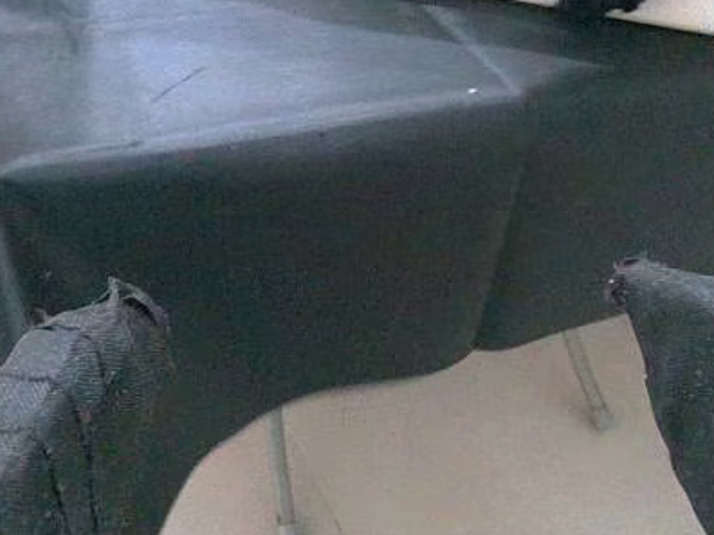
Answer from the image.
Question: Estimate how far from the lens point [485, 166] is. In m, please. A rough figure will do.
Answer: 0.26 m

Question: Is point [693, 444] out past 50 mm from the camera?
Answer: yes

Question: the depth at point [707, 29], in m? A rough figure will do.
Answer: 0.28 m

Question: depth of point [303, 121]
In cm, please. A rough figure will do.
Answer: 22 cm

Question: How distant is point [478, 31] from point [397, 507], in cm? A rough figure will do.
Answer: 69 cm

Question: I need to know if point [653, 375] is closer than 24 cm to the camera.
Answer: yes

